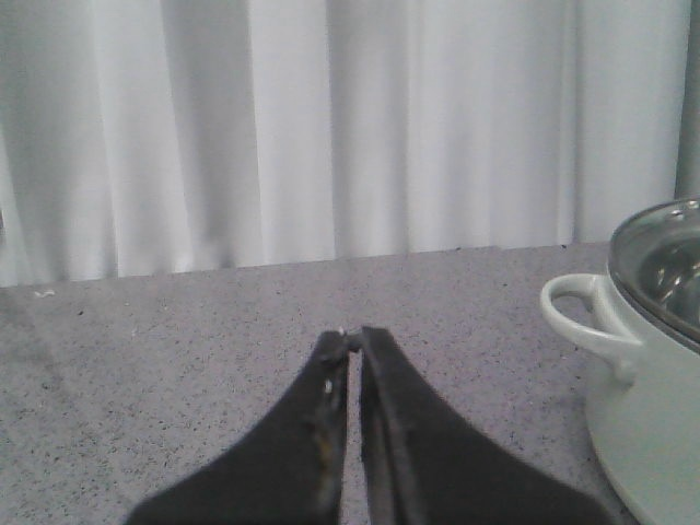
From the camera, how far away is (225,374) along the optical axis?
0.48 m

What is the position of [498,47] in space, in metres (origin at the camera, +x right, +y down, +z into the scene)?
(0.158, -0.207, 0.581)

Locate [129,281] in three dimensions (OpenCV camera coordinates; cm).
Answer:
(-27.6, 5.1, 67.7)

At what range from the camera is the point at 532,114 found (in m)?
0.60

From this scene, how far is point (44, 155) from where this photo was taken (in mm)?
640

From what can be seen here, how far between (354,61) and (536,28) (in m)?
0.20

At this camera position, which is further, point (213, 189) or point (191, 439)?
point (213, 189)

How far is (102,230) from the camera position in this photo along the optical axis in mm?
678

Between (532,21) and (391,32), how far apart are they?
0.487 ft

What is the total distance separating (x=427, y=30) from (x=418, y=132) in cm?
11.1

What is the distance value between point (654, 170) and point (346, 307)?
39.1 cm

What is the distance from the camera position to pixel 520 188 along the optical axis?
0.64 meters

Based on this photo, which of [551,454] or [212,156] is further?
[212,156]

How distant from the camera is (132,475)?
1.236ft

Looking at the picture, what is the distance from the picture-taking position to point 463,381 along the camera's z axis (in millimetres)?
438

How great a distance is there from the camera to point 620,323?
27.7 cm

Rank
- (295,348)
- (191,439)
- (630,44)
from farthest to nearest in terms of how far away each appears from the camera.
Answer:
1. (630,44)
2. (295,348)
3. (191,439)

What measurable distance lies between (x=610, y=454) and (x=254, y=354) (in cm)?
30.8

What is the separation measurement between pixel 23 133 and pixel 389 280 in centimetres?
45.5

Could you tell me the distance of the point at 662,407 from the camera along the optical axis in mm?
252

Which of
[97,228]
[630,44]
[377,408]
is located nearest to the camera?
[377,408]

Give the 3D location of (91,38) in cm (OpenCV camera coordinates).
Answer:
(-28.3, -22.1, 59.5)

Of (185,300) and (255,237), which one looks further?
(255,237)
